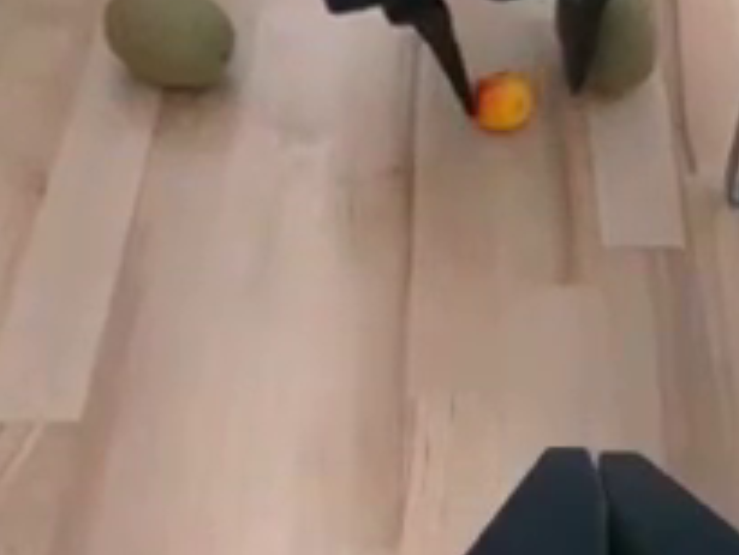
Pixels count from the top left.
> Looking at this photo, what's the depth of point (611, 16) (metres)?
0.613 m.
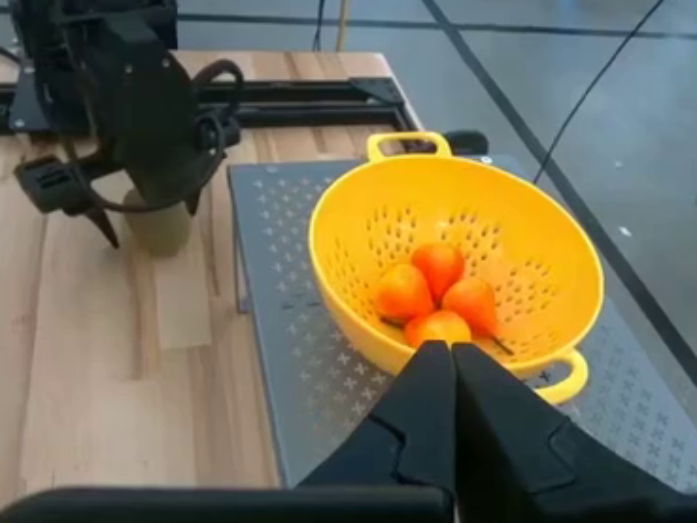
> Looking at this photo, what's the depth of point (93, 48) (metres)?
0.424 m.
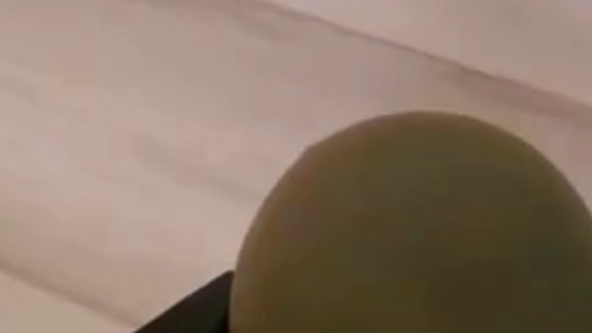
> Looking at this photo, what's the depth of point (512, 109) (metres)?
0.237 m.
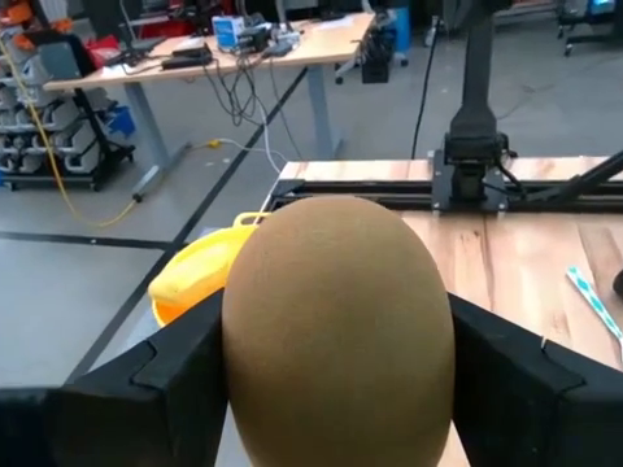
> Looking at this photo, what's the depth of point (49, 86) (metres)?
2.331 m.
